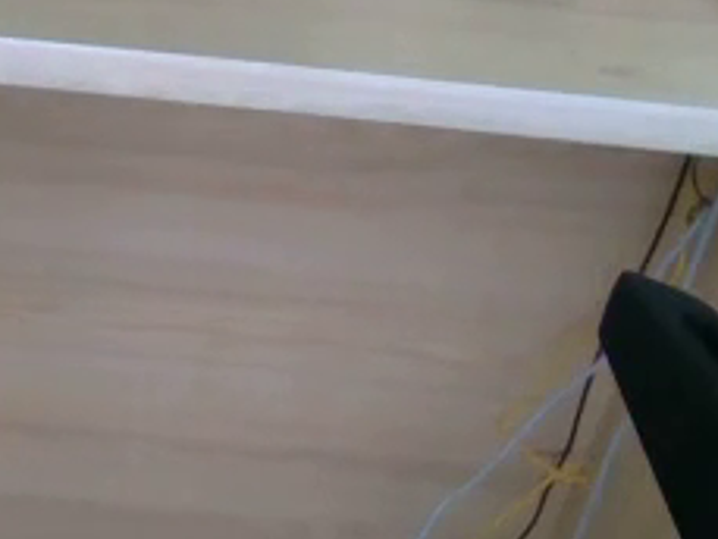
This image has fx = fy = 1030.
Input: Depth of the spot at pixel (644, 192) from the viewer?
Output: 94.6 centimetres
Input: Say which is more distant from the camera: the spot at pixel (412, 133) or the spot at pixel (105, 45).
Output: the spot at pixel (412, 133)
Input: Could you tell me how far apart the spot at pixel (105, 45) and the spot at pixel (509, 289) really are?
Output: 67.3 centimetres
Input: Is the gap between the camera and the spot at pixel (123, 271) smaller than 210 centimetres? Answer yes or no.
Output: yes
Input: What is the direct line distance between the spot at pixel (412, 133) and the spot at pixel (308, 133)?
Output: 8.5 centimetres
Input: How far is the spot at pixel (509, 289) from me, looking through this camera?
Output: 99.2 centimetres
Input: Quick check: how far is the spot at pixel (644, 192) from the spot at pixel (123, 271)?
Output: 45.4 centimetres
